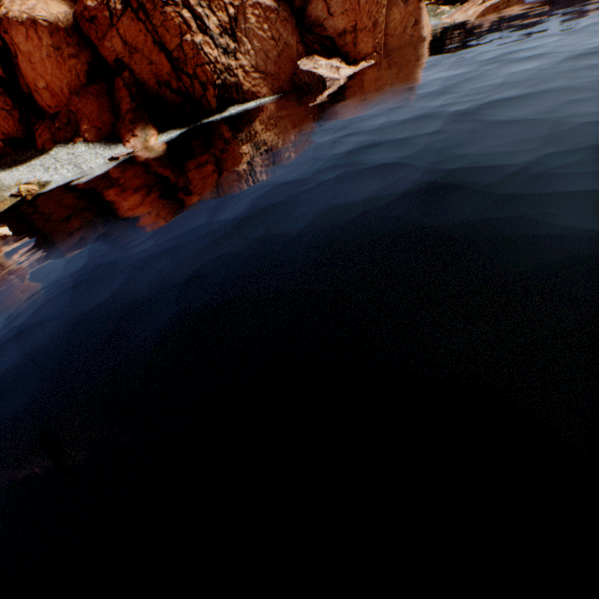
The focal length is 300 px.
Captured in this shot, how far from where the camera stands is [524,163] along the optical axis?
1220cm

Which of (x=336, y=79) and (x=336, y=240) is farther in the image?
(x=336, y=79)

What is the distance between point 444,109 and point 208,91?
30478 millimetres

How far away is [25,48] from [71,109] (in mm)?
8654

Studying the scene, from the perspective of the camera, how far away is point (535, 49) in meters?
24.6

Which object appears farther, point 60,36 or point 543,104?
point 60,36

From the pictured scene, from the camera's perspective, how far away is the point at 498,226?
977cm

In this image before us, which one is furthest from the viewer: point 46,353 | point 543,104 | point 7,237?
point 7,237

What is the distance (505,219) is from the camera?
995 cm

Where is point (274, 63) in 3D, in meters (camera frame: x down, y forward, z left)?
(-30.35, 38.47, 3.19)

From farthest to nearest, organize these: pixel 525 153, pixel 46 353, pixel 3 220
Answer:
pixel 3 220
pixel 525 153
pixel 46 353

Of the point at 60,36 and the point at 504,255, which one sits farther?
the point at 60,36

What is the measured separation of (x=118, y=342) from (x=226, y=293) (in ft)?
12.9

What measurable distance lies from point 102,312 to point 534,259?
582 inches

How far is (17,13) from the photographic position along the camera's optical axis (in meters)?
35.1

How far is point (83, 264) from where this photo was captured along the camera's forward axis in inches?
604

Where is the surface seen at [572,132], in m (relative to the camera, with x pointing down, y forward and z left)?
(-7.31, 13.11, -11.94)

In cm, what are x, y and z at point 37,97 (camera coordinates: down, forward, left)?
(-2770, 4112, 3592)

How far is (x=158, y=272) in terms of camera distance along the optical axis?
13.0m

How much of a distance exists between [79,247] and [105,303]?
301 inches

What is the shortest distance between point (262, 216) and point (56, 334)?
9.67m

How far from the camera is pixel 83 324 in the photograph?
11.4 meters

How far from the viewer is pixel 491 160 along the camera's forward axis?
13.0 m
